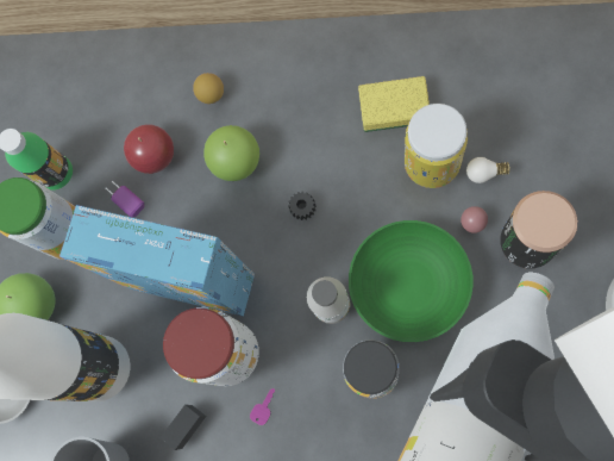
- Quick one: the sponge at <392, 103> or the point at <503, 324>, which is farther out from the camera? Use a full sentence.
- Given the point at <503, 324> and the sponge at <392, 103>, the farther one from the lens is the sponge at <392, 103>.
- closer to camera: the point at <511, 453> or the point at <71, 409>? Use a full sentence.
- The nearer to the camera, of the point at <511, 453> and the point at <71, 409>, is the point at <511, 453>.
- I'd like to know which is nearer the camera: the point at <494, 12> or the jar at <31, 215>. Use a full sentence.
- Comparing the point at <494, 12> and the jar at <31, 215>, the smaller distance from the camera belongs to the jar at <31, 215>.
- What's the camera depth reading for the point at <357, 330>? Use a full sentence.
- The point at <357, 330> has a depth from the camera of 93.7 centimetres.
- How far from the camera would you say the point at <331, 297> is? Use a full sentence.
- In this image, the depth of the point at <331, 297> is roughly 84.5 centimetres.
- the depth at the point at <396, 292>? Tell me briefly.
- The point at <396, 292> sits 93.9 centimetres from the camera.
